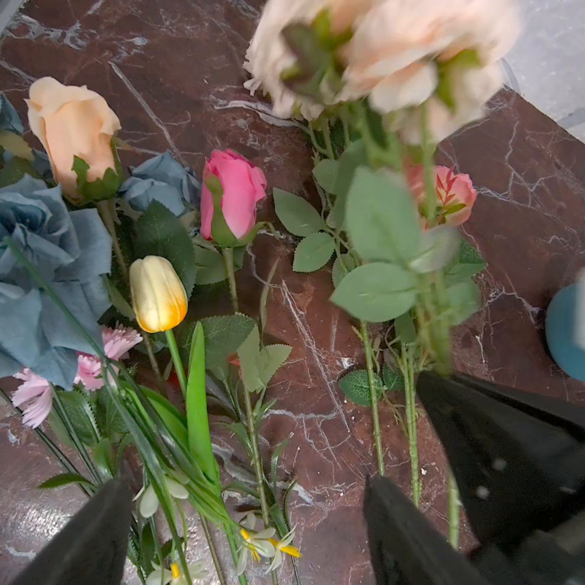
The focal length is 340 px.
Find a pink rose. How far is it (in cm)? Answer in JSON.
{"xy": [241, 178], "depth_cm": 21.8}
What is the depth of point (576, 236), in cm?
40.2
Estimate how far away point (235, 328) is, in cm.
22.3
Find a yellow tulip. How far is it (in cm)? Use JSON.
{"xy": [160, 303], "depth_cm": 20.0}
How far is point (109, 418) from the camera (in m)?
0.211
